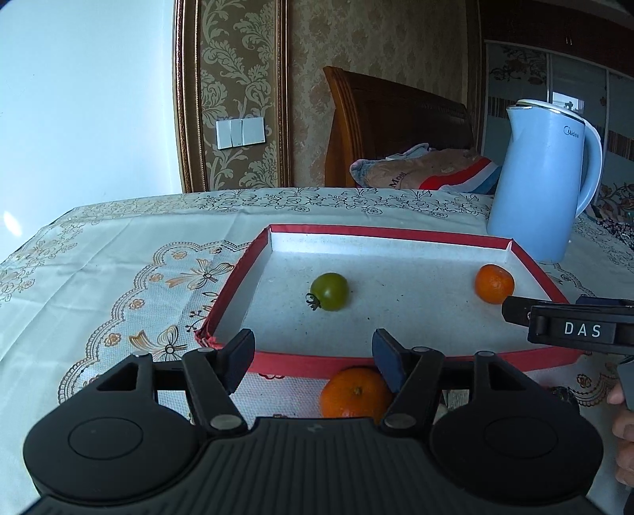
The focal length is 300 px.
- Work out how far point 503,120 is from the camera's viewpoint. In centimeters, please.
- 265.0cm from the camera.
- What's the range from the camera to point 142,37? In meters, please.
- Somewhere near 0.537m.
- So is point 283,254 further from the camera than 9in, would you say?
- yep
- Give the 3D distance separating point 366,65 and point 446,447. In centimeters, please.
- Around 154.8cm, point to point.
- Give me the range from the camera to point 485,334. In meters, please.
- 0.230m, roughly.
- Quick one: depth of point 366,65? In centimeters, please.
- That's 120.3cm.
